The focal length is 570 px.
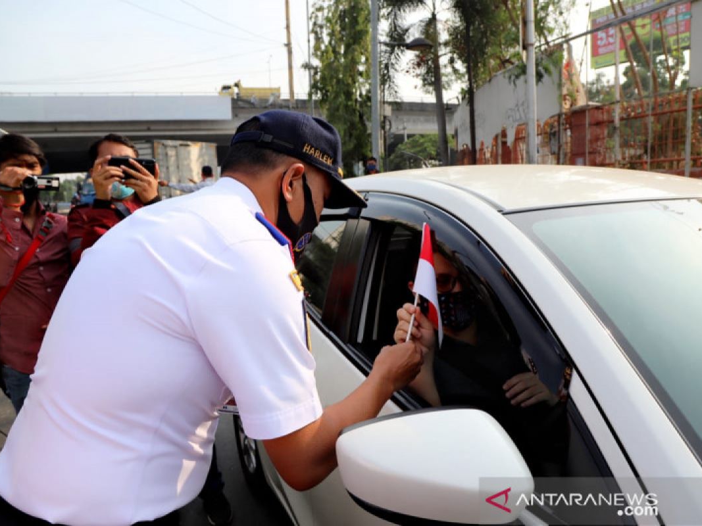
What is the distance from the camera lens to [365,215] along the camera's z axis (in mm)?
2109

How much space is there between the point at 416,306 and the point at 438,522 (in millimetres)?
605

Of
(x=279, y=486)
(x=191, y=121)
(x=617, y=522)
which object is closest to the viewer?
(x=617, y=522)

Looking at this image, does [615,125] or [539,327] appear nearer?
[539,327]

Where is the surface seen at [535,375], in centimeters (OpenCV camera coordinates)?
(40, 24, 122)

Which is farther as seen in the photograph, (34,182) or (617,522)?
(34,182)

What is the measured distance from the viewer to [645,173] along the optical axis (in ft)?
6.91

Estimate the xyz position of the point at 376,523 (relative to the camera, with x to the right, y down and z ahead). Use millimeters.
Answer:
(63, 653, 1423)

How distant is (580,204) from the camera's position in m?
1.59

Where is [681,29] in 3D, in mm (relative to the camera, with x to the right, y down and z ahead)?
(7504, -5299, 12774)

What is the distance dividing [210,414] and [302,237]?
53cm

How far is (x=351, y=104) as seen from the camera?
19111 mm

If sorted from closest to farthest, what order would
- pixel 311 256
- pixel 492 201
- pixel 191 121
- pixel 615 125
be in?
pixel 492 201 → pixel 311 256 → pixel 615 125 → pixel 191 121

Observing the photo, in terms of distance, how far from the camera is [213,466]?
9.22 feet

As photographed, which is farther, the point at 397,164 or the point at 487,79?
the point at 397,164

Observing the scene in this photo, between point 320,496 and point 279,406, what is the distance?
2.66 feet

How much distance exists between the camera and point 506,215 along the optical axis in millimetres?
1481

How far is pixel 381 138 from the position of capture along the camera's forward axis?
20580 millimetres

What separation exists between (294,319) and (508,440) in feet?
1.52

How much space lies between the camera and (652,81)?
10869 millimetres

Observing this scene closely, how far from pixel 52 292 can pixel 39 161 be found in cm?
71

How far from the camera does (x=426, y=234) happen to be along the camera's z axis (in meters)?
1.54

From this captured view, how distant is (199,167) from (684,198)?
20087 millimetres
